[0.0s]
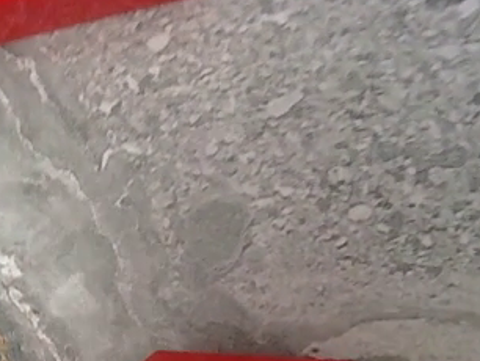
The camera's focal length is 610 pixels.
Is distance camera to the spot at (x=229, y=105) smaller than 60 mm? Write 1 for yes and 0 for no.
0

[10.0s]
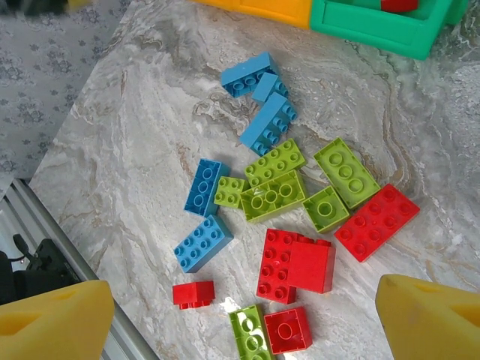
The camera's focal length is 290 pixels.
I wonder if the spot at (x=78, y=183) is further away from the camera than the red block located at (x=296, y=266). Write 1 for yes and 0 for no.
1

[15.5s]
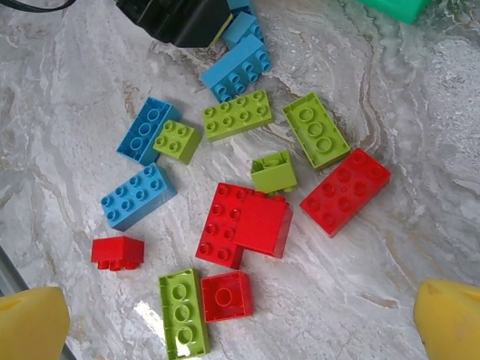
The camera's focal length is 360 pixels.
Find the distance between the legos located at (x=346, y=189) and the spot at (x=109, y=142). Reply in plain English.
Taking depth into account, the legos located at (x=346, y=189) and the spot at (x=109, y=142) are 246 mm apart.

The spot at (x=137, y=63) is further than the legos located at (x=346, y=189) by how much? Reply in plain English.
Seen from the camera, the spot at (x=137, y=63) lies further off than the legos located at (x=346, y=189) by about 136 mm.

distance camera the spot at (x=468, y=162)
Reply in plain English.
The camera is separated from the spot at (x=468, y=162) by 259 mm.

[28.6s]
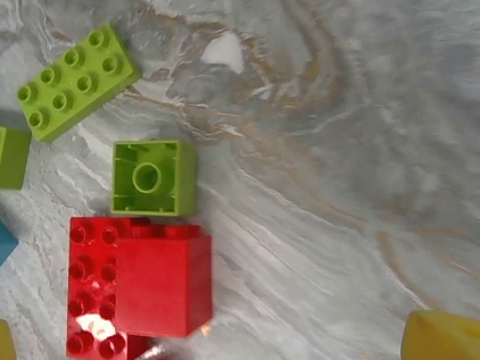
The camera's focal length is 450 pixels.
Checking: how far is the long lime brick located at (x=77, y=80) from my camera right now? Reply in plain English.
From the look of it, the long lime brick located at (x=77, y=80) is 211 mm from the camera.

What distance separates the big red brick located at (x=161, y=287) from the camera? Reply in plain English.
From the viewpoint of this photo, the big red brick located at (x=161, y=287) is 173 mm away.

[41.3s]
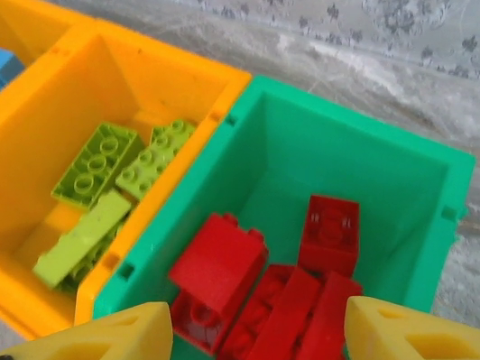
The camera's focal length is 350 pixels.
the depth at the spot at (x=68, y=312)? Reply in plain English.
The spot at (x=68, y=312) lies at roughly 185 mm from the camera.

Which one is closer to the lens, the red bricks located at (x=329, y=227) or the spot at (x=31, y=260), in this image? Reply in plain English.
Looking at the red bricks located at (x=329, y=227) and the spot at (x=31, y=260), the camera sits closer to the red bricks located at (x=329, y=227).

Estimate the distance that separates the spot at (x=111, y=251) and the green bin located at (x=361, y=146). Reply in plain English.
Taking depth into account, the spot at (x=111, y=251) and the green bin located at (x=361, y=146) are 133 mm apart.

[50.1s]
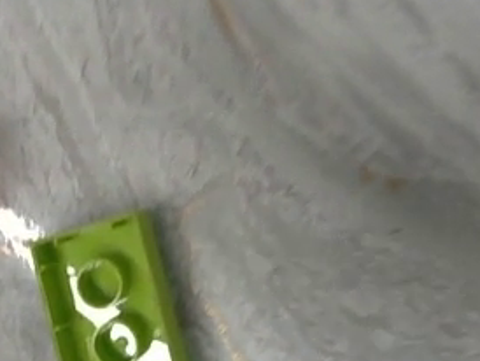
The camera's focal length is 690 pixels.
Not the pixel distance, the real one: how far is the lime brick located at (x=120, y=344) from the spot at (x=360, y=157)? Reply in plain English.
Measured in 3D, the distance from the lime brick located at (x=120, y=344) to the spot at (x=360, y=157) is 79 mm.

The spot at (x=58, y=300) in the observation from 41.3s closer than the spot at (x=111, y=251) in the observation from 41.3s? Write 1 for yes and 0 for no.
0

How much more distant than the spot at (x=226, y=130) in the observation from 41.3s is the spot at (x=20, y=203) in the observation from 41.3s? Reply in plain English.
The additional distance from the camera to the spot at (x=20, y=203) in the observation from 41.3s, beyond the spot at (x=226, y=130) in the observation from 41.3s, is 49 mm.

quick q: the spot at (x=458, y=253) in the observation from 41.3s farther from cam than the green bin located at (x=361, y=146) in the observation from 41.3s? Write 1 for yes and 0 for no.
1

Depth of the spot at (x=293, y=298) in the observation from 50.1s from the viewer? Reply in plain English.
The spot at (x=293, y=298) in the observation from 50.1s is at a depth of 182 mm.

